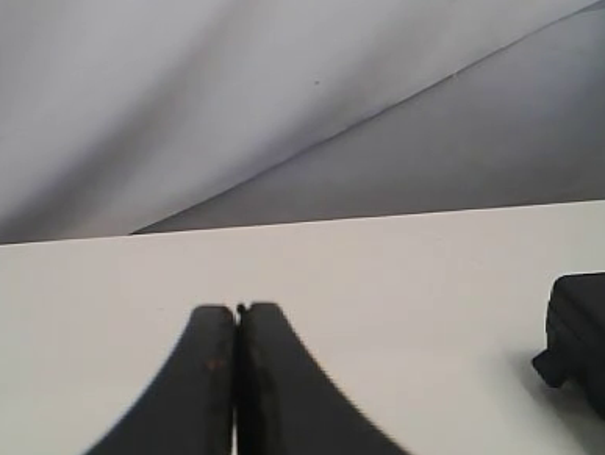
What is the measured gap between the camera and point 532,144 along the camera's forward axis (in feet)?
3.415

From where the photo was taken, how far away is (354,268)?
2.102 feet

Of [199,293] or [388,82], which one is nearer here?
[199,293]

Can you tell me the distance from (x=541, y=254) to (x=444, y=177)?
0.387 m

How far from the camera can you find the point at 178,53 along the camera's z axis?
34.44 inches

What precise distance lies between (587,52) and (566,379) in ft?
2.091

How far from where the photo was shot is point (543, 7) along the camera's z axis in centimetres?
96.2

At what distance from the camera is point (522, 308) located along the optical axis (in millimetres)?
582

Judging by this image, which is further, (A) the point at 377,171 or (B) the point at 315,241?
(A) the point at 377,171

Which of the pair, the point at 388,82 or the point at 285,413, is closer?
the point at 285,413

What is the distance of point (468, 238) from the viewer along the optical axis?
2.265ft

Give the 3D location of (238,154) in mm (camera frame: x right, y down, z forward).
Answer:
(-80, -92, 951)

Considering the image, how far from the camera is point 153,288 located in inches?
24.19

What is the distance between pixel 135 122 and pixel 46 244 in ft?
0.818

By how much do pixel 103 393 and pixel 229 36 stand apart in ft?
1.686

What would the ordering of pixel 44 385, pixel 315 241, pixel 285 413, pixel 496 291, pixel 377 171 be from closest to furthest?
pixel 285 413 < pixel 44 385 < pixel 496 291 < pixel 315 241 < pixel 377 171

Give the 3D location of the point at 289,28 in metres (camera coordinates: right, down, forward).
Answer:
(-0.014, -0.234, 0.899)

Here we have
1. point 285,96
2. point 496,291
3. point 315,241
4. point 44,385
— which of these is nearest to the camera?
point 44,385

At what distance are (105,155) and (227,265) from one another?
324 mm

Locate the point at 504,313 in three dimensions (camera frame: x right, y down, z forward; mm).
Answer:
(143, 61, 576)

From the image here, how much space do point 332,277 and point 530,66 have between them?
511 mm

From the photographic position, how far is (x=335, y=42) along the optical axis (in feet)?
3.021

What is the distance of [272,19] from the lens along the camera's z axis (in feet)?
2.917
